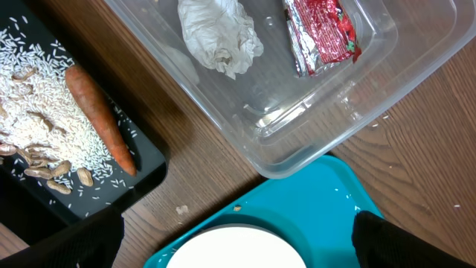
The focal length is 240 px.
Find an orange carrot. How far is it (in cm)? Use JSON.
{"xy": [86, 92], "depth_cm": 23.2}
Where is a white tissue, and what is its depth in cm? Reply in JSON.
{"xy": [224, 44], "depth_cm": 20.9}
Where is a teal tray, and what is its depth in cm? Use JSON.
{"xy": [305, 205], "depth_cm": 30.1}
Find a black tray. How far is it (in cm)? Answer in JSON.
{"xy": [37, 214], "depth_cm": 28.1}
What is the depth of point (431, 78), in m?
0.267
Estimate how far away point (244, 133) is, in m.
0.274
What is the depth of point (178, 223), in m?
0.308
